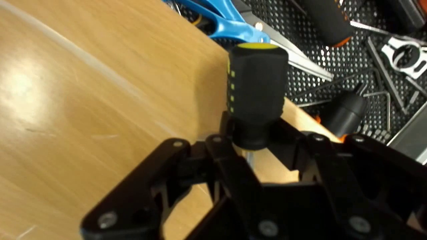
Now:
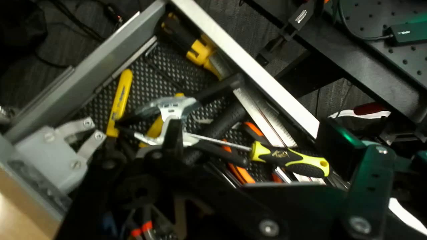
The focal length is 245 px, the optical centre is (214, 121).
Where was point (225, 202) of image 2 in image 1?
on the gripper
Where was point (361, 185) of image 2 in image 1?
on the gripper
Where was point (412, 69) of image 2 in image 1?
out of view
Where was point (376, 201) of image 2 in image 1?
on the gripper
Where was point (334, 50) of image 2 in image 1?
out of view
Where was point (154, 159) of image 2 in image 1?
on the gripper
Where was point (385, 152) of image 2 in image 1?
on the gripper
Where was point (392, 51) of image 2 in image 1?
out of view
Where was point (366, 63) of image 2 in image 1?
out of view
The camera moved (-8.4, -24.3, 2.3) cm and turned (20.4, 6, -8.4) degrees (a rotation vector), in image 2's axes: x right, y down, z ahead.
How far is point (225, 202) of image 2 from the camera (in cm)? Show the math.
In image 1: it moves with the camera, so can't triangulate
Depth ≈ 7.6 cm
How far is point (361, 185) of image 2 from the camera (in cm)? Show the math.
In image 1: it moves with the camera, so can't triangulate
Depth ≈ 8.3 cm
